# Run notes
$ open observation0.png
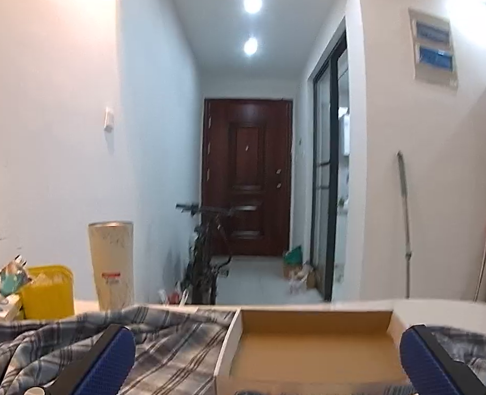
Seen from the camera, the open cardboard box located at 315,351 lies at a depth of 0.39 m.
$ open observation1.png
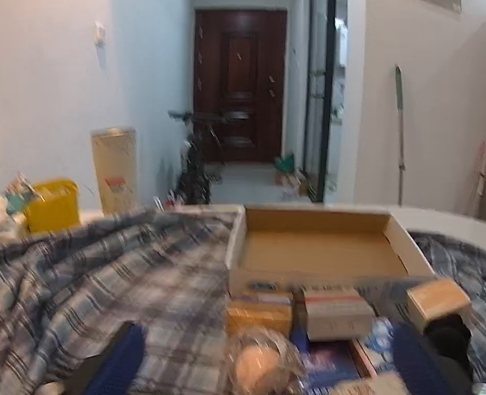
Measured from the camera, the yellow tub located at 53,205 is 0.44 m away.
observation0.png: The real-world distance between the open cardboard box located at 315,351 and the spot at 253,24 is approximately 2.88 m.
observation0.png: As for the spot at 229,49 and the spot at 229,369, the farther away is the spot at 229,49.
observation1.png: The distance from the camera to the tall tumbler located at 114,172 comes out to 0.51 m.
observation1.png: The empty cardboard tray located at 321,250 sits 0.44 m from the camera.
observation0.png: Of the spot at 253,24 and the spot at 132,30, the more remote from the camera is the spot at 253,24.
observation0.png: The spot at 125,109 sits 1.56 m from the camera.
